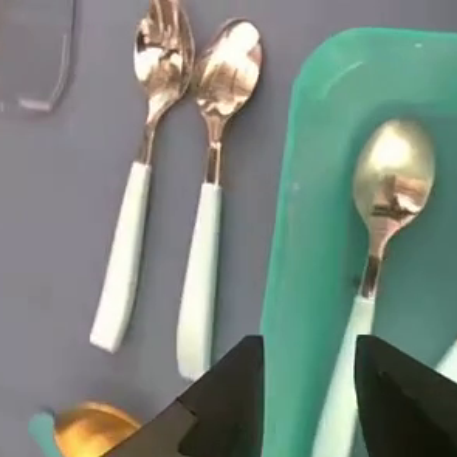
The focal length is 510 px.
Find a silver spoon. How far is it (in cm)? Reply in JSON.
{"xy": [394, 169], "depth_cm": 18.6}
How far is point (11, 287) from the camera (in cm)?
26.5
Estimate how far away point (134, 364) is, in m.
0.24
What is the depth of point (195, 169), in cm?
22.1
